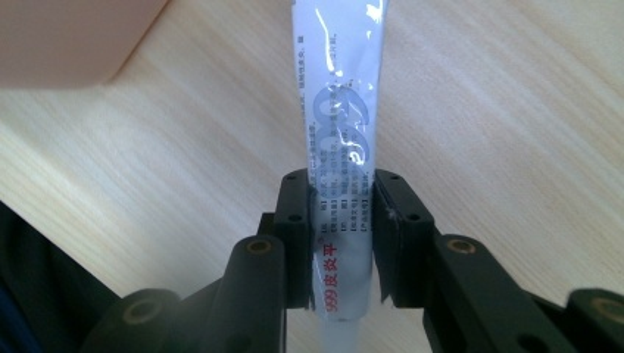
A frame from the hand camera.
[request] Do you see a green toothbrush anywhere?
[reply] nope
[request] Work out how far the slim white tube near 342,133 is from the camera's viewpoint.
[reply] Roughly 8.8 cm from the viewpoint.
